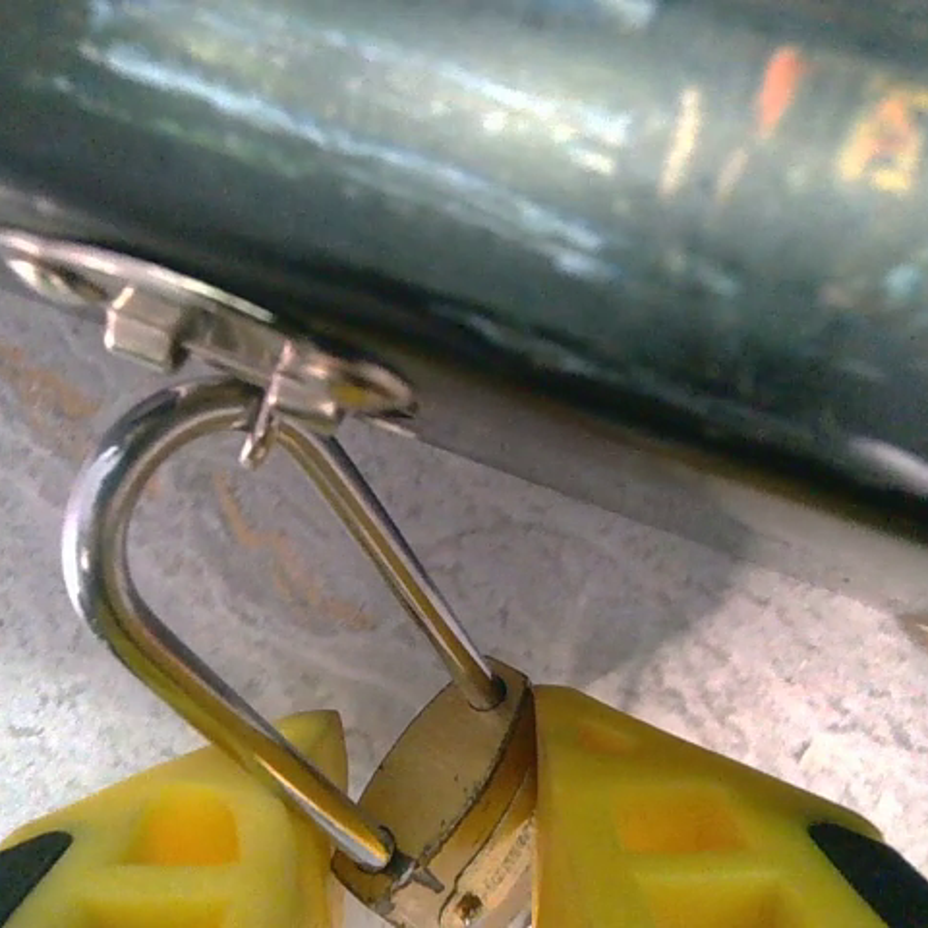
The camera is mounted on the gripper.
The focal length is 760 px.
> If the two were slid sideways, each keeping its distance from the camera, until they overlapped in the picture, which of the metal hasp at pixel column 205, row 329 or the padlock at pixel column 457, row 783 would be on top?
the metal hasp
> Reading the image from its left edge, does the padlock at pixel column 457, row 783 come later than the metal hasp at pixel column 205, row 329?
yes
> If someone wrongly assumed the padlock at pixel column 457, row 783 and the metal hasp at pixel column 205, row 329 were equally far from the camera, would they overestimate or underestimate how big the padlock at pixel column 457, row 783 is compared with the metal hasp at pixel column 205, row 329?
underestimate
> Looking from the camera, should the label 'the metal hasp at pixel column 205, row 329 is on the left of the padlock at pixel column 457, row 783' be rejected?
no
